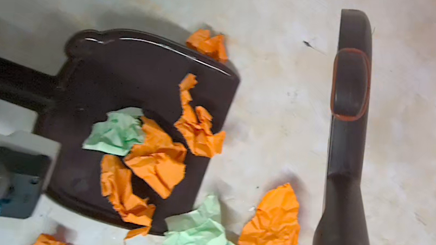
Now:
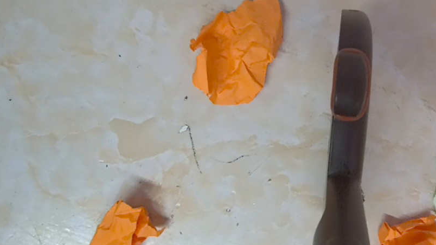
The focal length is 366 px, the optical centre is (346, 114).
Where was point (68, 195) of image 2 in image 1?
[166, 244]
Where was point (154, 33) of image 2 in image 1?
[245, 141]
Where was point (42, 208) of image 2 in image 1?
out of view
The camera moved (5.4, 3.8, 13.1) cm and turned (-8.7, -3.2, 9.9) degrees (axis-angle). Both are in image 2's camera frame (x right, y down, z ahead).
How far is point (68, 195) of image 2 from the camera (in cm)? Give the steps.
Match in image 1: (166, 244)
Lens distortion: small, but non-square pixels can throw off triangulation
Estimated depth ~ 25.3 cm
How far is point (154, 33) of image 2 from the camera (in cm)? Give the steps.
Match in image 1: (245, 141)
Lens distortion: small, but non-square pixels can throw off triangulation
Estimated depth ~ 26.3 cm
